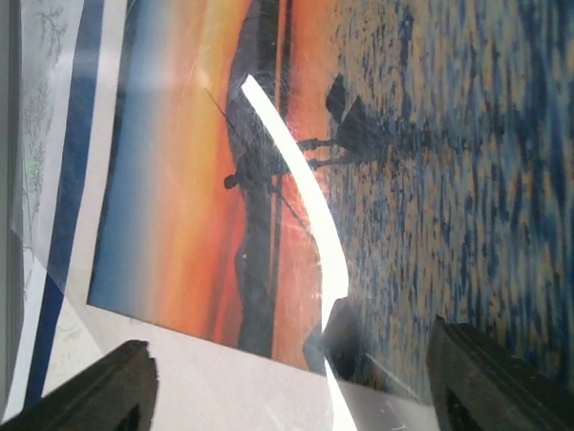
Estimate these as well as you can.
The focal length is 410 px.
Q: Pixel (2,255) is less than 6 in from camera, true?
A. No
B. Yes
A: A
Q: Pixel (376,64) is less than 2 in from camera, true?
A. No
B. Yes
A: A
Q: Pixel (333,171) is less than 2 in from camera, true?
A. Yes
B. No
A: B
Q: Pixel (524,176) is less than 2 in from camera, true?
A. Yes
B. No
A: B
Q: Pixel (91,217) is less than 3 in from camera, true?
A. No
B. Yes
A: A
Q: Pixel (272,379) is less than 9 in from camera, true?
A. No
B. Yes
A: B
